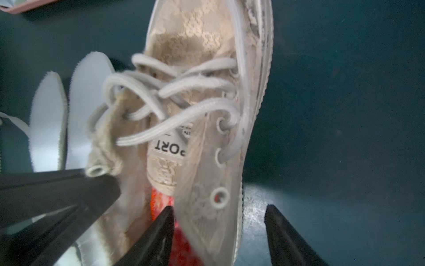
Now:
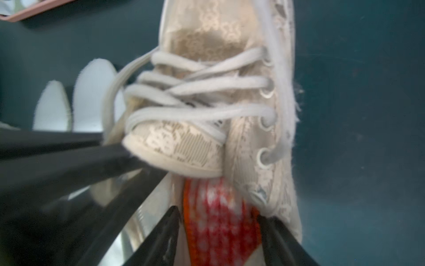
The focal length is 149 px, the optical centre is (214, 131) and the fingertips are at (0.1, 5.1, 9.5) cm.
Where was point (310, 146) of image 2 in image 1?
[292, 140]
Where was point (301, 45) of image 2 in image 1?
[286, 45]
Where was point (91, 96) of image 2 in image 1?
[87, 87]
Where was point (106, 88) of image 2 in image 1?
[102, 80]
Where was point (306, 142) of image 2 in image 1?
[288, 137]
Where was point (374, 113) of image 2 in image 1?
[351, 111]
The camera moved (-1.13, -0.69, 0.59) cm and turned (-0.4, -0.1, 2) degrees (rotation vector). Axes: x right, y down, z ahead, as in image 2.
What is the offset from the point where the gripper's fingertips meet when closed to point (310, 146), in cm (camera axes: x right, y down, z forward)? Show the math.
In image 1: (292, 140)
Lens distortion: small
With the camera's turn undone = (292, 140) rotated by (0.4, 0.1, -2) degrees = (293, 136)
Shift in x = 293 - 310 = -17 px
Pixels from centre = 293 - 214 = 79 px
Depth = (focal length · move right - pixels from centre · move ahead) / shift = (149 · (-1.13) - 79 · 0.59) / (-17) = (-168.37 - 46.61) / (-17) = -214.98 / (-17) = 12.6 cm
Right of the camera = (x - centre x) · depth / focal length = (310 - 214) · 12.6 / 149 = 8.1 cm
Down from the camera = (y - centre y) · depth / focal length = (146 - 131) · 12.6 / 149 = 1.3 cm
Offset = (right, down, depth) - fingertips = (8.1, 1.3, 12.6) - (0.1, 5.1, 9.5) = (8.0, -3.8, 3.1) cm
Is that point where the fingertips would close? no
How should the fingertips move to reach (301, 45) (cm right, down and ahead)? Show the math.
In image 1: (286, 45)
Lens distortion: small
With the camera's turn undone = (286, 45) rotated by (0.4, 0.1, -2) degrees = (284, 41)
Shift in x = 284 - 301 = -17 px
Pixels from centre = 284 - 214 = 70 px
Depth = (focal length · move right - pixels from centre · move ahead) / shift = (149 · (-1.13) - 70 · 0.59) / (-17) = (-168.37 - 41.3) / (-17) = -209.67 / (-17) = 12.3 cm
Right of the camera ≈ 7.2 cm
Down from the camera ≈ -6.6 cm
Offset = (right, down, depth) - fingertips = (7.2, -6.6, 12.3) - (0.1, 5.1, 9.5) = (7.1, -11.7, 2.8) cm
Is that point where the fingertips would close? no
